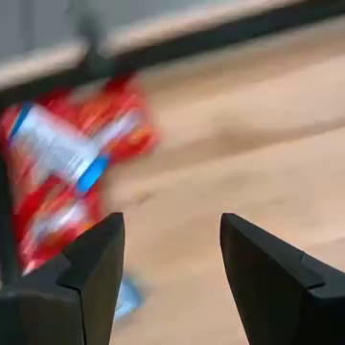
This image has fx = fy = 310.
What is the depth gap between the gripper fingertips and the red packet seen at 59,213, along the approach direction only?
approx. 5.6 inches
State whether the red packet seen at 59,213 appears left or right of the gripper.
left
